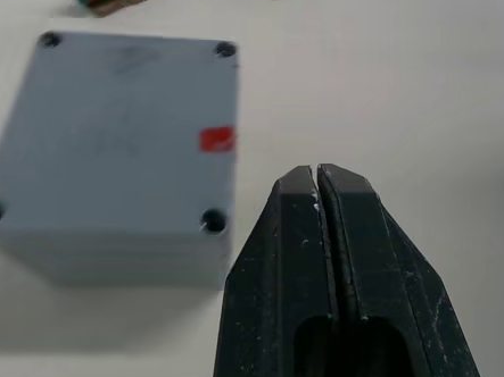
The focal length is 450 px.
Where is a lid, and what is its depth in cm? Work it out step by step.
Location: (120, 130)
Endpoints: (4, 130), (235, 140)
Size in pixels = √((235 − 4)² + (140 − 130)²) = 231 px
True size ≈ 6.9 cm
Distance from the camera = focal length × true size / size in pixels = 450 × 6.9 / 231 = 13.4 cm
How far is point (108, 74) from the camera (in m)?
0.150
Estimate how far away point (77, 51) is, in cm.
15.3
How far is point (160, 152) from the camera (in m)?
0.136
